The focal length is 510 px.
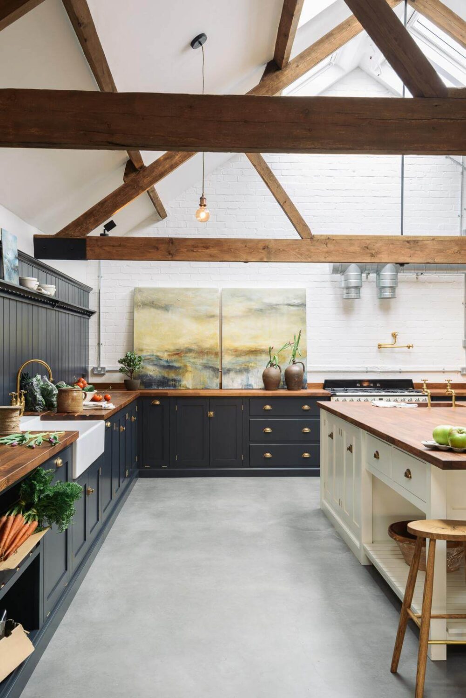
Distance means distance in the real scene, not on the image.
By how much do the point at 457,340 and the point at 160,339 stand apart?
4.08m

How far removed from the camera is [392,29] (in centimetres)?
301

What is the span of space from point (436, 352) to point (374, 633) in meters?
5.17

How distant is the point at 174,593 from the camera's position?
10.1 ft

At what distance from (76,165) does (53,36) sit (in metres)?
1.39

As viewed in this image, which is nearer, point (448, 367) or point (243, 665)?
point (243, 665)

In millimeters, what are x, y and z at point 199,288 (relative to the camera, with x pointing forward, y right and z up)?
(6875, -449, 807)

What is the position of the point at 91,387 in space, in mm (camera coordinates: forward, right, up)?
(5102, -1402, -382)

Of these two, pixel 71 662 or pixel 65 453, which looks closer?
pixel 71 662

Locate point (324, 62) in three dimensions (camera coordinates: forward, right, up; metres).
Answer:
(6.56, 1.17, 3.67)

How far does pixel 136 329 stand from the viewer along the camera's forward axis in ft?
22.2

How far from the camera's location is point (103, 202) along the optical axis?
518 centimetres

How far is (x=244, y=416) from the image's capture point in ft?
20.4

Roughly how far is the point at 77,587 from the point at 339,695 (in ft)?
5.59

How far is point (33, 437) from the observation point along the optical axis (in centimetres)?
271

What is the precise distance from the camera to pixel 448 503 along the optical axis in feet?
8.09

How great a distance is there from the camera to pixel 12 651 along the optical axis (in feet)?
6.42

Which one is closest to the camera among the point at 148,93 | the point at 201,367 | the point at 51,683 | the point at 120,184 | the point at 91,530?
the point at 51,683

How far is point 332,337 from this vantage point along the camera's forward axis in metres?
7.08

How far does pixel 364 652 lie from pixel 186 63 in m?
4.29

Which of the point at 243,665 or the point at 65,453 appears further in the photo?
the point at 65,453

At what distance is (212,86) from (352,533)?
164 inches

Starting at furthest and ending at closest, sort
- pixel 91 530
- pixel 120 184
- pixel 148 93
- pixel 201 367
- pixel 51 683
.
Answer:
1. pixel 201 367
2. pixel 120 184
3. pixel 91 530
4. pixel 148 93
5. pixel 51 683
